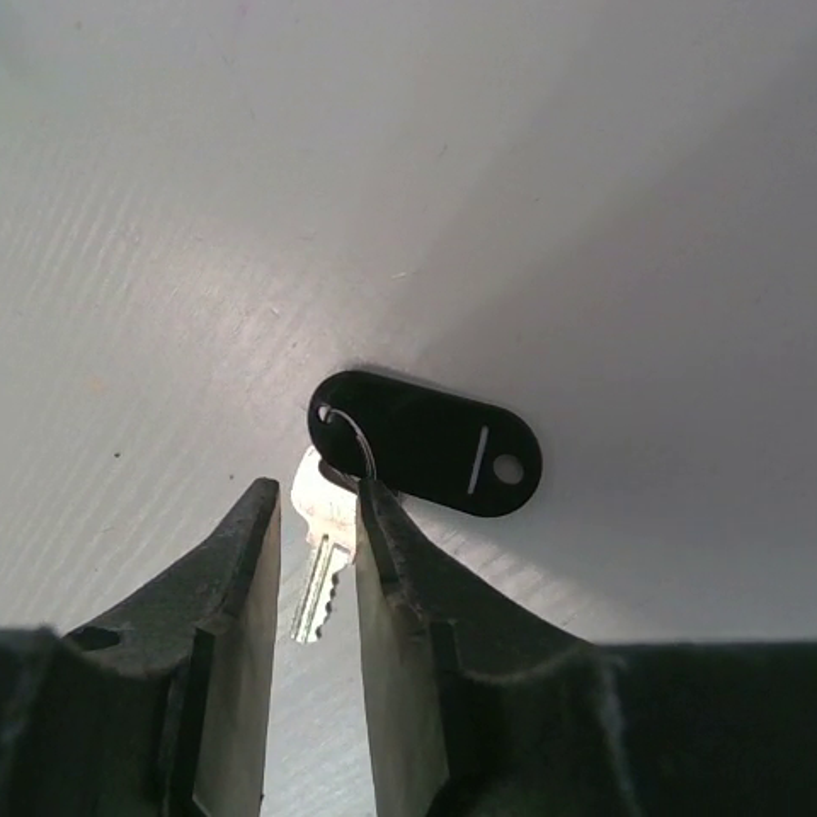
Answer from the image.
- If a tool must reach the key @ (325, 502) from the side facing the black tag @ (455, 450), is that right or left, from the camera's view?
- right
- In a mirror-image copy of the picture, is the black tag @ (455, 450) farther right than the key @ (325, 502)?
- no
